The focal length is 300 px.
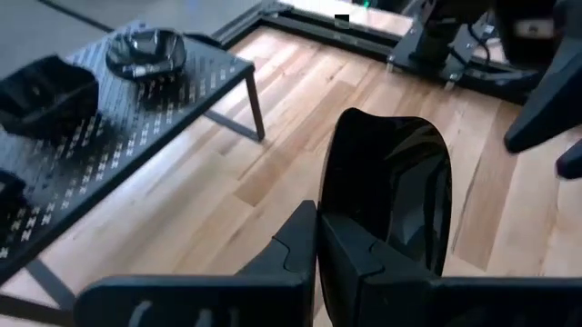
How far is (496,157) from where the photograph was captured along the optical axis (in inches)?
16.32

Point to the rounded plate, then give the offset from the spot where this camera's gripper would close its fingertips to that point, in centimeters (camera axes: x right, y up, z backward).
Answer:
(391, 196), offset (3.6, 0.4, -3.0)

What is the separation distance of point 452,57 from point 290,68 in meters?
0.290

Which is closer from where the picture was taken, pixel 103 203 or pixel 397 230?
pixel 397 230

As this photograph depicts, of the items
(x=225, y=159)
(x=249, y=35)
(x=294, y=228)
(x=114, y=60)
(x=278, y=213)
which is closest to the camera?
(x=294, y=228)

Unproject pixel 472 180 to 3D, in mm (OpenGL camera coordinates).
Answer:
(242, -19, -394)

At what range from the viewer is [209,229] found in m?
0.366

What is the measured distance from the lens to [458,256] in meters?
0.333

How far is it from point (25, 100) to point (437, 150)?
0.378 meters

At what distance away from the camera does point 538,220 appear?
0.355 meters

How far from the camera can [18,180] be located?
0.228 meters

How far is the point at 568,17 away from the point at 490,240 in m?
0.274

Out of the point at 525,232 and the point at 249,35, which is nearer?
the point at 525,232

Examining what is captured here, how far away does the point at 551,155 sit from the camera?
0.412m

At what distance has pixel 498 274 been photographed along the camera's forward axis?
1.045 feet

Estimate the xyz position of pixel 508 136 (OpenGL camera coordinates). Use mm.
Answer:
(101, 14, -137)

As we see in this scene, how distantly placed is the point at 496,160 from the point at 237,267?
37.9 cm

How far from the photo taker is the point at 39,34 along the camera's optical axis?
2.452m
